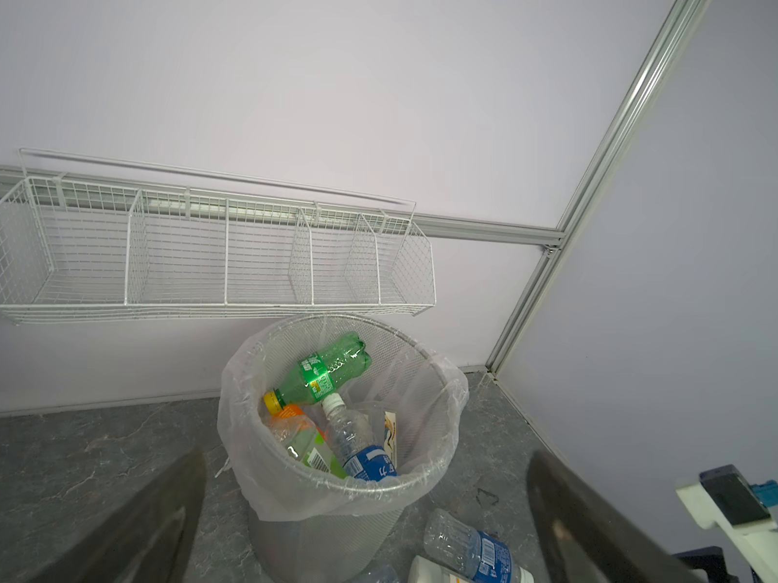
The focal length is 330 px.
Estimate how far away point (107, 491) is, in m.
0.495
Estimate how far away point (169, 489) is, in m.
0.079
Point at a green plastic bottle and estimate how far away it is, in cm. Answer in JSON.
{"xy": [330, 367], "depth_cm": 47.3}
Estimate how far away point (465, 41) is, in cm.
51.3
